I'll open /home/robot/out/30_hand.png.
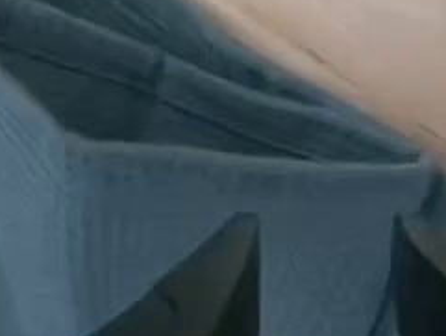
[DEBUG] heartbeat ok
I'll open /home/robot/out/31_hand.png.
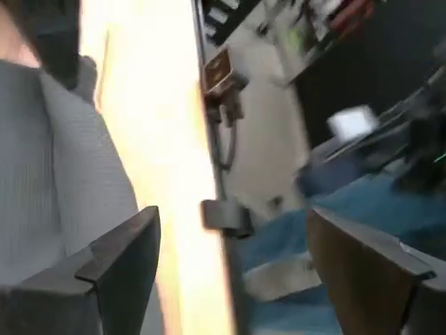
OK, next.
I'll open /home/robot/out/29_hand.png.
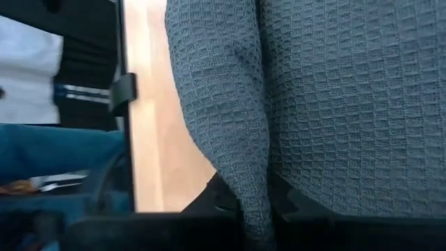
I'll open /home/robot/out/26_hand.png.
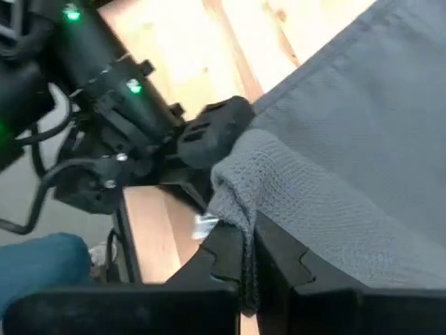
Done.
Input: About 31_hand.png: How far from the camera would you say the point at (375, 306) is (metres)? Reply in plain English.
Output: 0.071 meters, roughly.
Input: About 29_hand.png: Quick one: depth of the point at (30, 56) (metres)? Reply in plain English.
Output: I'd estimate 1.708 meters.
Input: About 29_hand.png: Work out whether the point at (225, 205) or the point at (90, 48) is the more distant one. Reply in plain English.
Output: The point at (90, 48) is deeper.
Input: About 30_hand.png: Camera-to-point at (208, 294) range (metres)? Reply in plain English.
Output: Depth: 0.074 meters.
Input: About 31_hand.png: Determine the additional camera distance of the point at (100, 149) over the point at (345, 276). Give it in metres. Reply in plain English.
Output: 0.150 meters farther.
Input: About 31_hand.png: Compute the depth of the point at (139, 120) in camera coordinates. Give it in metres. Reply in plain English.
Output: Looks like 0.295 meters.
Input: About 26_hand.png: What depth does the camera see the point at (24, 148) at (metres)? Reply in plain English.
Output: It's roughly 0.189 meters from the lens.
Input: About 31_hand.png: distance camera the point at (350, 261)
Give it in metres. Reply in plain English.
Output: Close to 0.079 meters.
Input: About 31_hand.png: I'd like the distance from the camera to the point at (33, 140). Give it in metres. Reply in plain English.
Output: Roughly 0.211 meters.
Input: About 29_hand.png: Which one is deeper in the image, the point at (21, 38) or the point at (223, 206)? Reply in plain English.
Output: That's the point at (21, 38).
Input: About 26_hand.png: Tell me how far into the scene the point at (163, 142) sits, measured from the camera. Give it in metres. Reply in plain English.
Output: 0.226 meters from the camera.
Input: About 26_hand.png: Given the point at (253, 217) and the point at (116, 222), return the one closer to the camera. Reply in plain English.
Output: Looks like the point at (253, 217).
